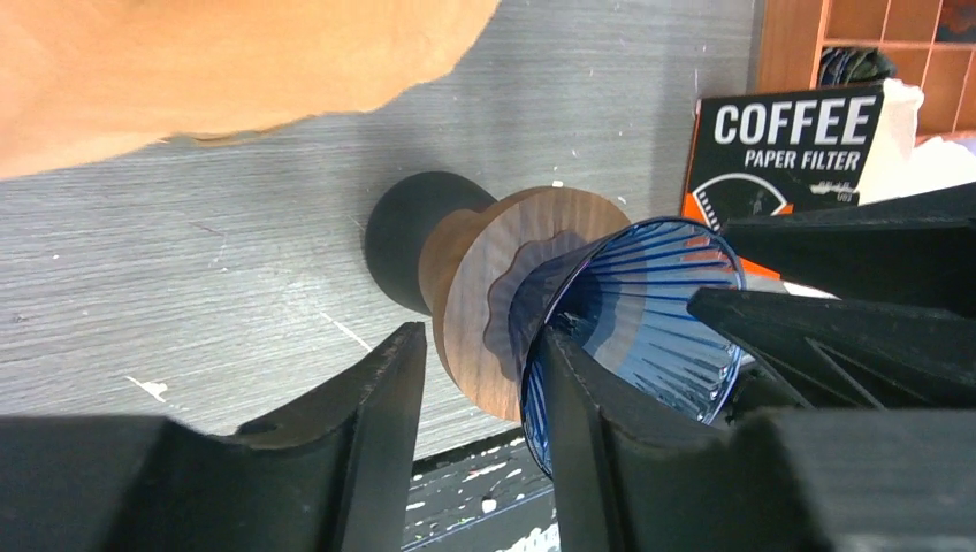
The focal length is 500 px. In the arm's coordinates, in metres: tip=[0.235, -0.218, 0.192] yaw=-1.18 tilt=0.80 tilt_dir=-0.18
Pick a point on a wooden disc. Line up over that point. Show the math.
Wooden disc: at (475, 242)
Going straight down, the gripper lands at: (431, 308)
Error right in the image ≈ 0.015 m
Error up in the image ≈ 0.024 m
Image right, in the arm's axes = (cos(yaw), sin(yaw)) = (cos(-1.18), sin(-1.18)) = (0.381, -0.925)
Image up, in the arm's axes = (-sin(yaw), cos(yaw)) = (0.925, 0.381)
Move = error right × image right + error up × image up = 0.015 × (0.381, -0.925) + 0.024 × (0.925, 0.381) = (0.028, -0.005) m
New position = tip + move = (0.235, -0.218) + (0.028, -0.005) = (0.263, -0.223) m
Length of the move = √(0.028² + (-0.005)²) = 0.028 m
Lined up already (within 0.02 m)? 0.028 ≥ 0.02, so no
